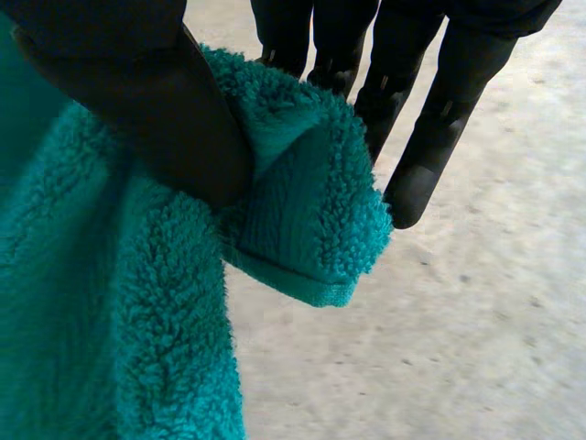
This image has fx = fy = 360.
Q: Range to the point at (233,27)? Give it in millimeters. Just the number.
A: 677
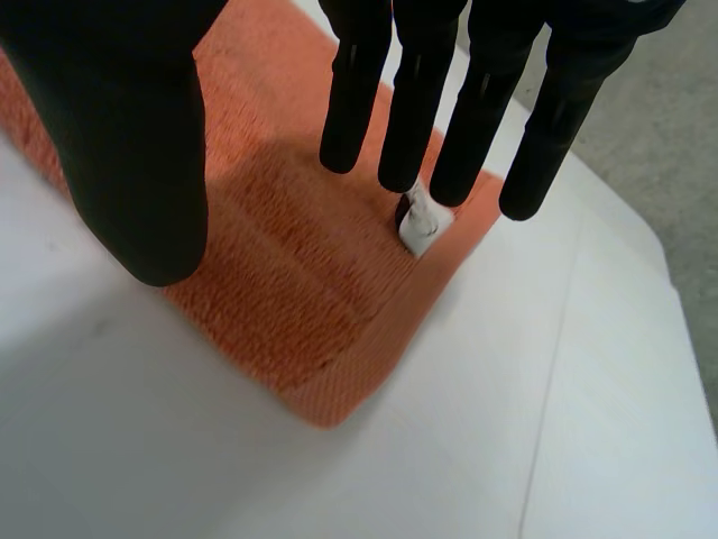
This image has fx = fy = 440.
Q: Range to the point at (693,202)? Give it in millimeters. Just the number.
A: 543
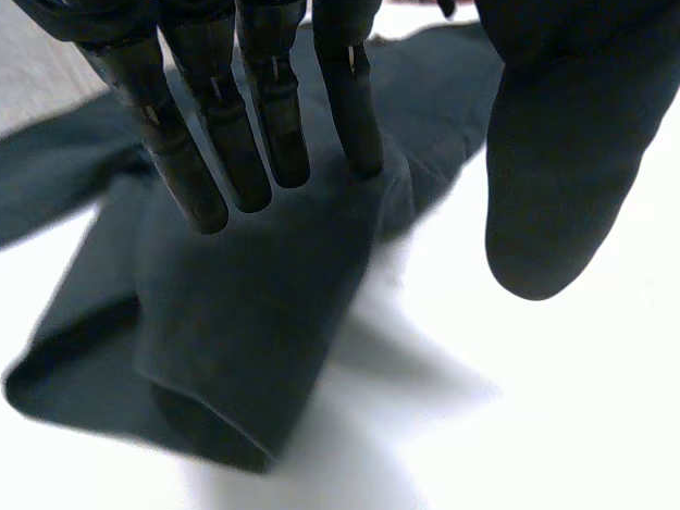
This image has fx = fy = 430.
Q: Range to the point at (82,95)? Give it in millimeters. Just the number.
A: 660
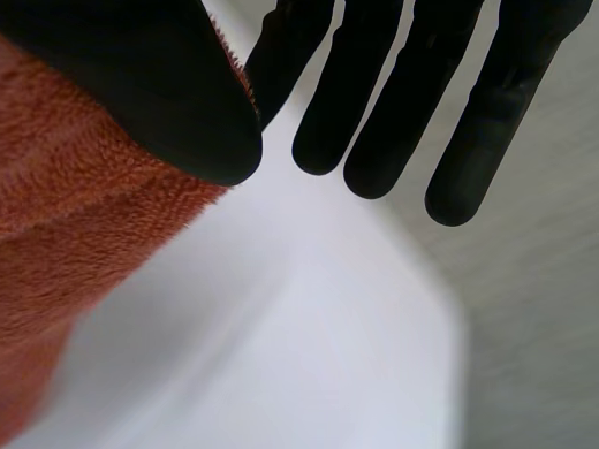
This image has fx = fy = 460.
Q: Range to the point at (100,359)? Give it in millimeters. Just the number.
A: 252
